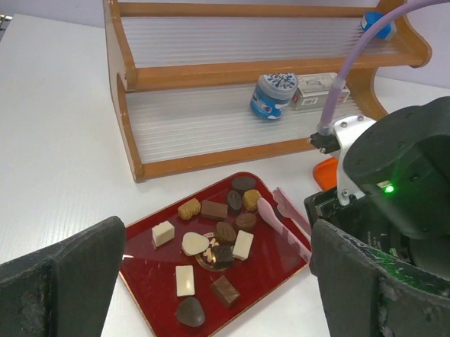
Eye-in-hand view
the blue-capped jar sideways correction (mm; positive means right) = 78
the chocolate @ (227,293) ahead of fingertips along the approach axis (mm) = 70
the chocolate @ (227,293) left/right from fingers (mm; positive means right) = 2
fingertips → the tray @ (256,274) (mm) = 309
